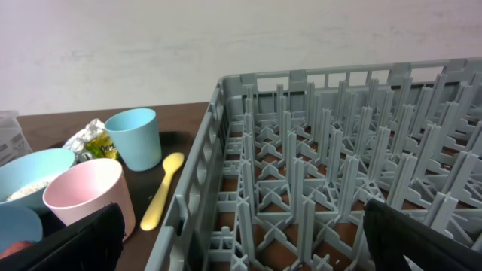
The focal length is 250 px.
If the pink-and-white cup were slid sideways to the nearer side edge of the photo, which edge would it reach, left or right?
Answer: Left.
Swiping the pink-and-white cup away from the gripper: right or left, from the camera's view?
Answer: Left.
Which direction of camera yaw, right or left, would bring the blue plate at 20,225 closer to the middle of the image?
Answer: Left.
